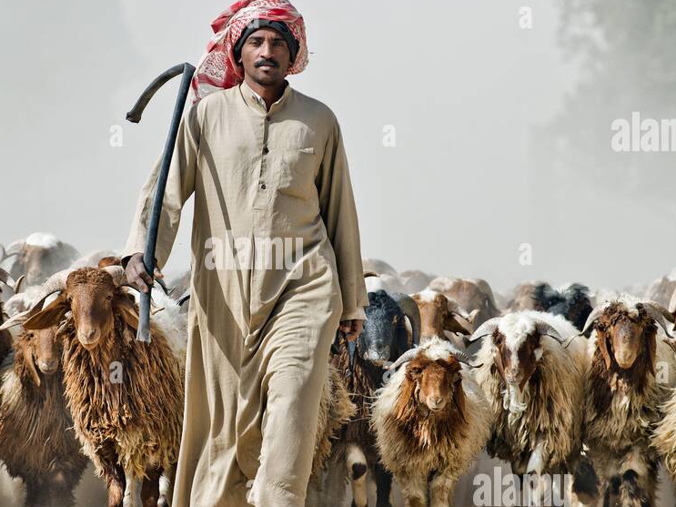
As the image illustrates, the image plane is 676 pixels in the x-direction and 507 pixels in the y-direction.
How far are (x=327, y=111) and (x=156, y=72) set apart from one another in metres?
37.3

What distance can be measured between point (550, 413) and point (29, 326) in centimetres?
335

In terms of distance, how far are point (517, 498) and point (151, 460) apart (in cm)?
251

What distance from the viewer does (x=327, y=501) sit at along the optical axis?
8.90 metres

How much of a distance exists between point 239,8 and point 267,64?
49 cm

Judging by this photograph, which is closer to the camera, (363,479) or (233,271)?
(233,271)

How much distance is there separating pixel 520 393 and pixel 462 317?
156cm

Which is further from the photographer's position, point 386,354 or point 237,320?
point 386,354

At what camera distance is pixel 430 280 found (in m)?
14.6

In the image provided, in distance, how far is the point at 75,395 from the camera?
761 cm

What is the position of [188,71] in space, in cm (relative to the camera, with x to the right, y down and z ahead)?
(-73, -89, 671)

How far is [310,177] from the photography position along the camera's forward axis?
6.46 meters

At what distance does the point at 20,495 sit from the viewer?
8.66m

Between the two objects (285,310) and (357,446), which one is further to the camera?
(357,446)

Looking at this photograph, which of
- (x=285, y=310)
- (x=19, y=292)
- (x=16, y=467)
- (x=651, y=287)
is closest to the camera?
(x=285, y=310)

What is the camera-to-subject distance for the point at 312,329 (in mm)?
6212

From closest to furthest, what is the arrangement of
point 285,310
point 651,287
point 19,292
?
point 285,310, point 19,292, point 651,287

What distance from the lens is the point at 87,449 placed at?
7.56 metres

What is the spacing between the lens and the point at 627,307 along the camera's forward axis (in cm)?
906

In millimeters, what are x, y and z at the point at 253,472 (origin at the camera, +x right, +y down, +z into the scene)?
(-389, 1012, 6314)

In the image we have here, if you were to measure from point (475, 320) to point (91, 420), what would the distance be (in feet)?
16.2

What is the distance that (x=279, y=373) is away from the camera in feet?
20.2

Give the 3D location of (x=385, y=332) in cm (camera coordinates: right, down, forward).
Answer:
(31, 52, 908)
